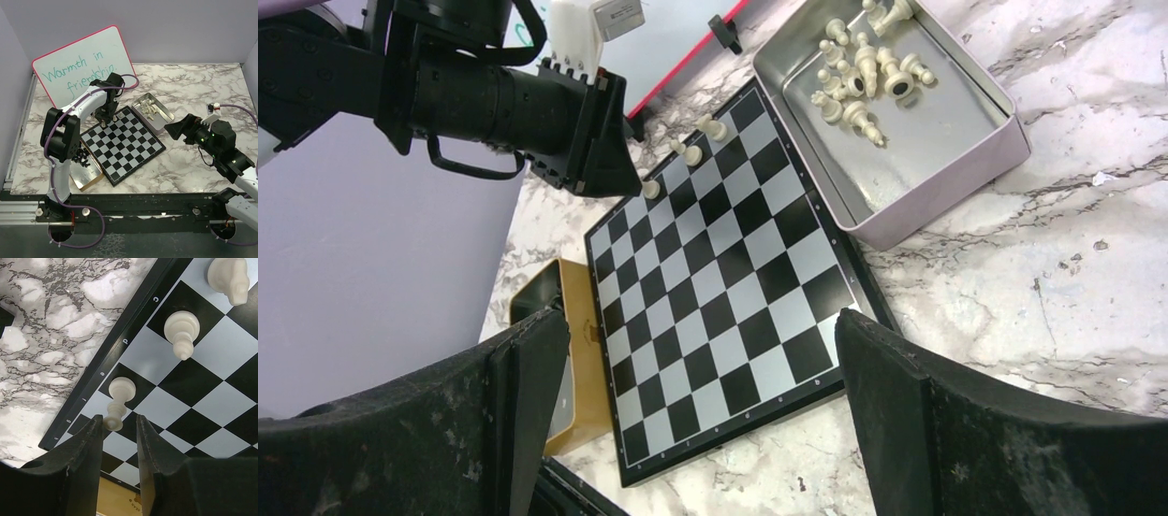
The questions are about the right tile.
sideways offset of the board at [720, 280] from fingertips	0.009 m right.
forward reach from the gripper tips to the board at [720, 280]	0.160 m.
